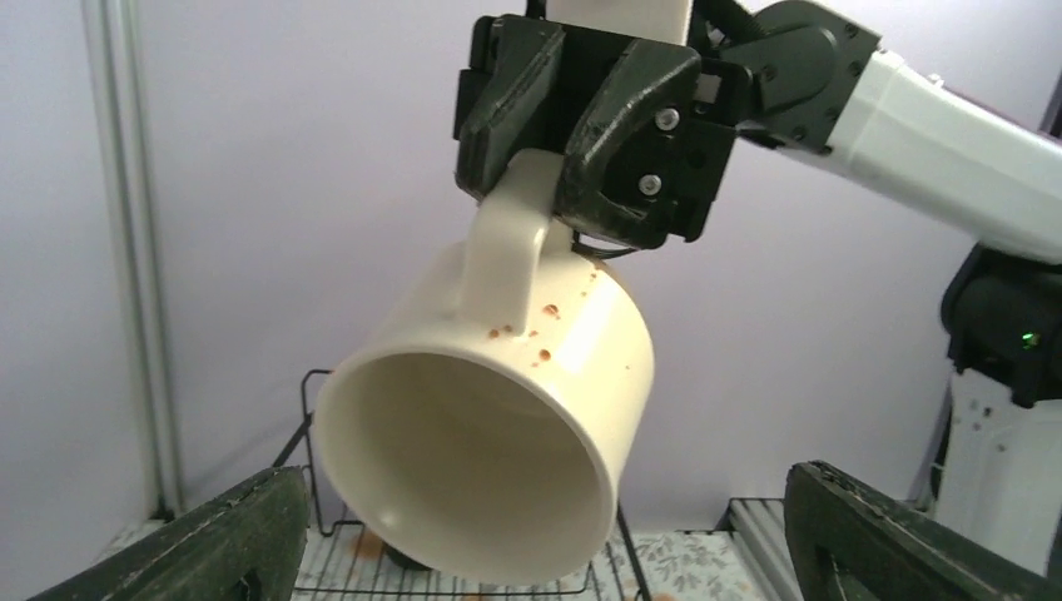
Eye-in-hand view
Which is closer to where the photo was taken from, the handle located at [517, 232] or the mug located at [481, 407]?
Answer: The handle
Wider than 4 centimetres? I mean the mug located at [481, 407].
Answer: Yep
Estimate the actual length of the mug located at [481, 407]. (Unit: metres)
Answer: 0.107 metres
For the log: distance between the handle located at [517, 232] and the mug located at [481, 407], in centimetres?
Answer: 9.9 centimetres
